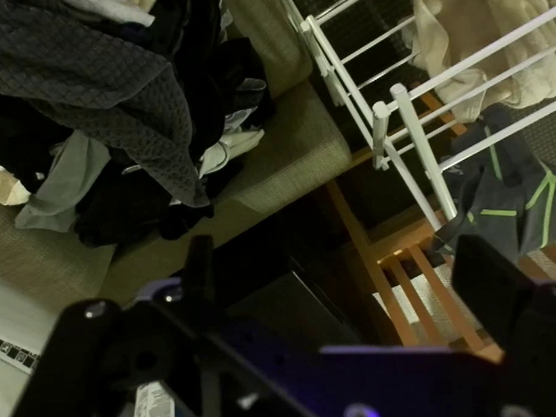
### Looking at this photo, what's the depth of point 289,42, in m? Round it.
1.00

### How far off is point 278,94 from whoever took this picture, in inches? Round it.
42

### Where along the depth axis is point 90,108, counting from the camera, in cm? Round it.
59

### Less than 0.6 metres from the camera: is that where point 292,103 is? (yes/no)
no

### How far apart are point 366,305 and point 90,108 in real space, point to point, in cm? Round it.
98

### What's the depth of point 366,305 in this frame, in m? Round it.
1.32

